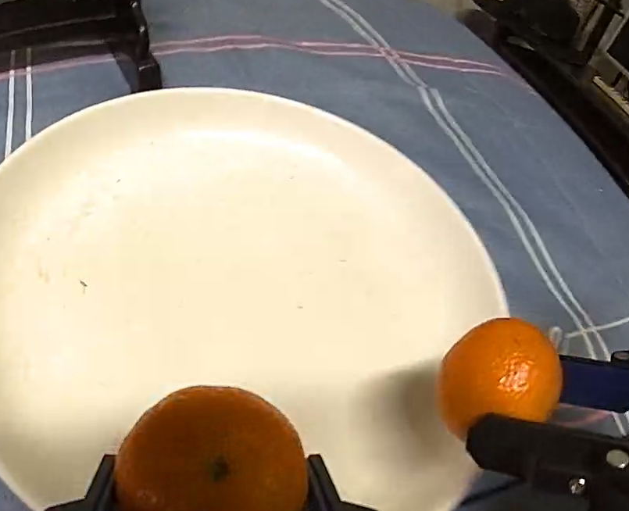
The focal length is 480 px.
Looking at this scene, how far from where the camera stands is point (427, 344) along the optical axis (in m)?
0.231

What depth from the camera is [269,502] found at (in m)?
0.088

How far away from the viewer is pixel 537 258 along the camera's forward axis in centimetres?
30.7

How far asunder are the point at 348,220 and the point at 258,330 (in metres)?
0.089

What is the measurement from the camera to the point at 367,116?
1.121 feet

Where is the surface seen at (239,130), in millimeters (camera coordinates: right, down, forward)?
(-41, -74, 273)

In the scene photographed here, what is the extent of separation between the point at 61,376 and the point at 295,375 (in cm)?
9.9

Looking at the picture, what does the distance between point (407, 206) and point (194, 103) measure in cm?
13.3

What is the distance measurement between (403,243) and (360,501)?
140 millimetres

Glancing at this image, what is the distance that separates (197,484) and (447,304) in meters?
0.184

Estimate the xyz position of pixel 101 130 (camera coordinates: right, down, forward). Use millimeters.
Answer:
(-109, -71, 234)

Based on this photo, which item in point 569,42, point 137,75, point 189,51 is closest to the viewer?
point 137,75

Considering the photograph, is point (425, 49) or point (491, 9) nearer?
point (425, 49)

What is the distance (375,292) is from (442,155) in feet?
0.487

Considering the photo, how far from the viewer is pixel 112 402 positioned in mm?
168

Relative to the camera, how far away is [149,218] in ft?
0.757

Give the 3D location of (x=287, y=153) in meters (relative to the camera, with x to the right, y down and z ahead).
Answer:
(-0.014, -0.060, 0.278)

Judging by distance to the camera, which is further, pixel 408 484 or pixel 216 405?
pixel 408 484

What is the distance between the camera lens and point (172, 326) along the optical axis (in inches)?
7.80

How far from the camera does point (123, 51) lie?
12.31 inches

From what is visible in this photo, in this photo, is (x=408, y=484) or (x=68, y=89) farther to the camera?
(x=68, y=89)

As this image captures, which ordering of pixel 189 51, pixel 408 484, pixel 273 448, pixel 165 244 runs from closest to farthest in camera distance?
pixel 273 448
pixel 408 484
pixel 165 244
pixel 189 51

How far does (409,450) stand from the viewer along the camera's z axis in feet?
0.621
